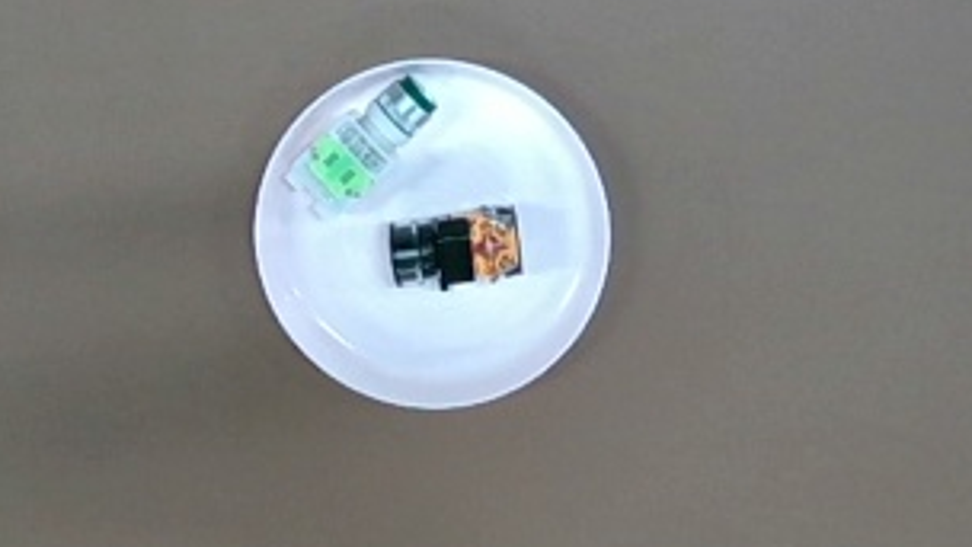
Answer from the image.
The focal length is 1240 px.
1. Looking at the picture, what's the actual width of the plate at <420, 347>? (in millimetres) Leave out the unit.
185
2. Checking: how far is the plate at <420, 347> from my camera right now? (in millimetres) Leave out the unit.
666
